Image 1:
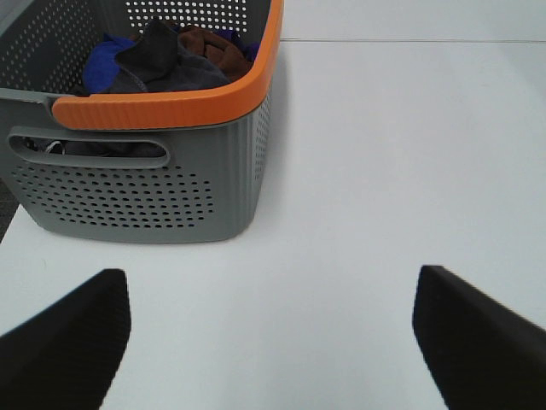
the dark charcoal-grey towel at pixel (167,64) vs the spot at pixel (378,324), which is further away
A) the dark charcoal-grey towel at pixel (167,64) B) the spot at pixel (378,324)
A
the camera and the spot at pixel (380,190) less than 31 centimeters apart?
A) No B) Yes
A
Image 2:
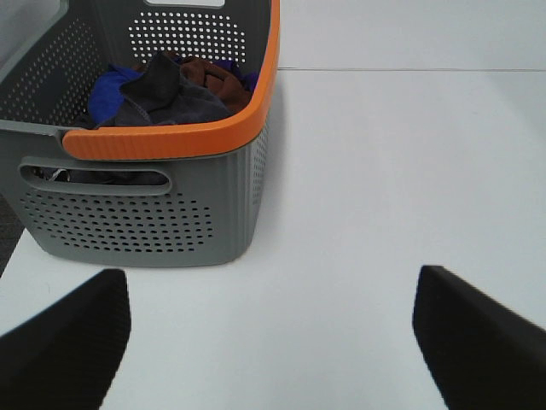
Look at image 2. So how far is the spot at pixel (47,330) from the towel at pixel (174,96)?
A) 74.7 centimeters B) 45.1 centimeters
B
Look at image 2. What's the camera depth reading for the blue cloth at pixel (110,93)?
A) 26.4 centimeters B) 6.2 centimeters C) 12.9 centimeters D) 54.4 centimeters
D
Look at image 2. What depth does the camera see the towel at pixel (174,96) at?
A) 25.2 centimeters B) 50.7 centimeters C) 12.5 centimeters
B
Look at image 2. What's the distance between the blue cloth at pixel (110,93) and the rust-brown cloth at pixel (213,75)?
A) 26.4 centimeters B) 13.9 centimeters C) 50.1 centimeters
B
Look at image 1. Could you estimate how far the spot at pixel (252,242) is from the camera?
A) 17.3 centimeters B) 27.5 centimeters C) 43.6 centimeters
C
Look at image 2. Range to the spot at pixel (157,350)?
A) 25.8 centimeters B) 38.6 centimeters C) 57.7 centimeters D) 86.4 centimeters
B
